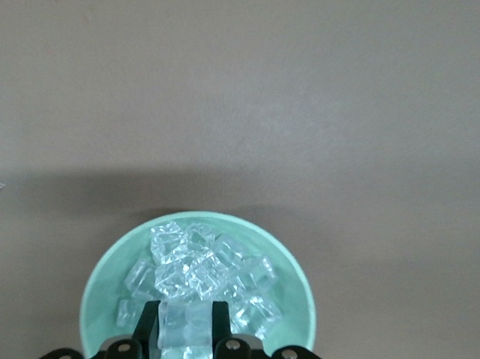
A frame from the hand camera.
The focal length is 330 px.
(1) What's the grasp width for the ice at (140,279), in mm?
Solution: 20
